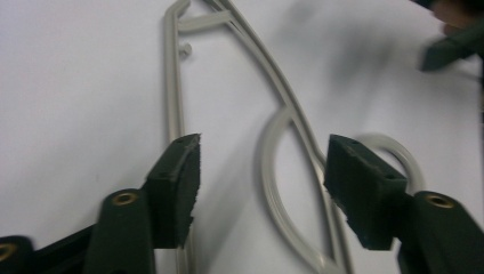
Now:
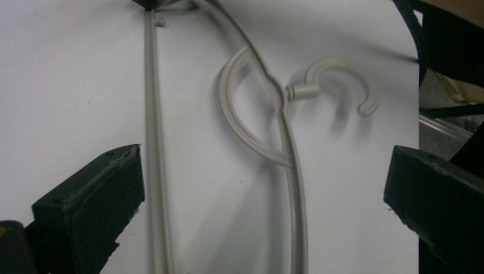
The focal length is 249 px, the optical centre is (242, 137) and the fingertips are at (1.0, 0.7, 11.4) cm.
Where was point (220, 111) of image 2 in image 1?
[262, 194]
